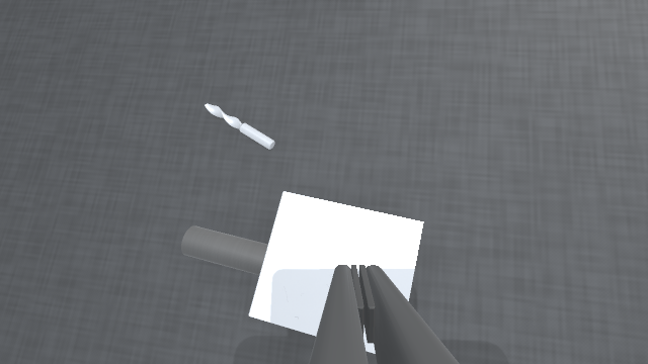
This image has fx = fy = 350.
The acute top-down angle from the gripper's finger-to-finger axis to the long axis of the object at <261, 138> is 33 deg.
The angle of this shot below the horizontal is 73 deg.
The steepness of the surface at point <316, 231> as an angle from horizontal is 0 deg.
